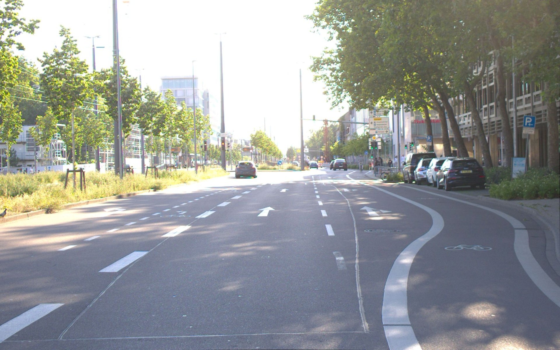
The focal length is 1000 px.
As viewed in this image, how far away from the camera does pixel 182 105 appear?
66746mm

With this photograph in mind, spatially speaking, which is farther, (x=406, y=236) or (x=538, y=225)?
(x=538, y=225)

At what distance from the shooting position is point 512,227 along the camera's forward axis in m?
21.7

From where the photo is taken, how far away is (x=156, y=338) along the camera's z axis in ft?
28.5

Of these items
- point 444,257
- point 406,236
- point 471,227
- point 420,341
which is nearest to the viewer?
point 420,341

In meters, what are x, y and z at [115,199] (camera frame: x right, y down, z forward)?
(-5.82, 0.99, 35.65)

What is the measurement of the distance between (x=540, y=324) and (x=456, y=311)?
3.18 ft

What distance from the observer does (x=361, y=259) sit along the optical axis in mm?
15602

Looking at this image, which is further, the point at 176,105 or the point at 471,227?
the point at 176,105

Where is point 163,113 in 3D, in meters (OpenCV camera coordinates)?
(-6.51, -3.24, 56.65)

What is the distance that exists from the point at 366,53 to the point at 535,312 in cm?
4854

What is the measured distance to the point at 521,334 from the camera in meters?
8.83

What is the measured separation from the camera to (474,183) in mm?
43654

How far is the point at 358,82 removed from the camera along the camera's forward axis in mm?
66922

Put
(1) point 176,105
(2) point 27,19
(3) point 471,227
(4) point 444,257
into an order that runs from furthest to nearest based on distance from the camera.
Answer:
1. (1) point 176,105
2. (2) point 27,19
3. (3) point 471,227
4. (4) point 444,257

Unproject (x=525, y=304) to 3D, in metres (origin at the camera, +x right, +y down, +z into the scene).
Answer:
(2.65, 1.42, 10.71)

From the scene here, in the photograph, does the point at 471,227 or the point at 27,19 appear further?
the point at 27,19

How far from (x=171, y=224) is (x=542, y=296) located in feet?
43.6

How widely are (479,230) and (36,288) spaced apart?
443 inches

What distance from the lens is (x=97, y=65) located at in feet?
119

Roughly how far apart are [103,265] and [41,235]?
5.99 meters

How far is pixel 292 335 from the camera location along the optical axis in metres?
8.90

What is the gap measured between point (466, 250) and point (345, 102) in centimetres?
6229
